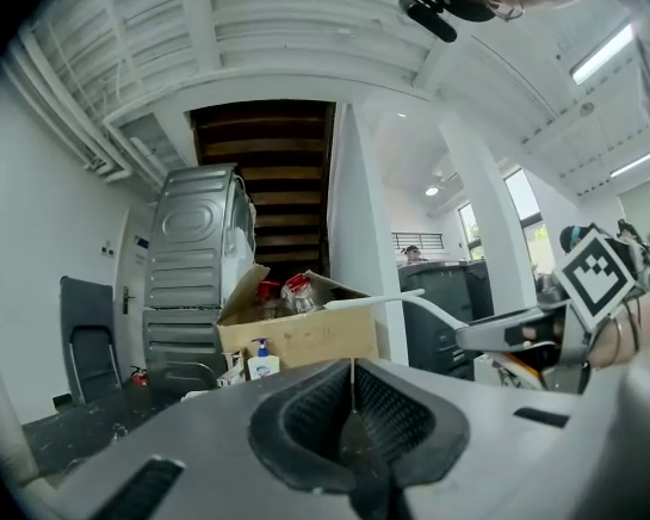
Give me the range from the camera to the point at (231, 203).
Roughly 99.1 cm
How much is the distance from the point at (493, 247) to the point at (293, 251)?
Roughly 227.7 cm
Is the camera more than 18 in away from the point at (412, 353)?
Yes
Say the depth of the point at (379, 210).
Roughly 96.3 cm
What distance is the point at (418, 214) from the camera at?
Roughly 556.7 cm
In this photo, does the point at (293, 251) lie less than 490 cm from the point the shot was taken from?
Yes
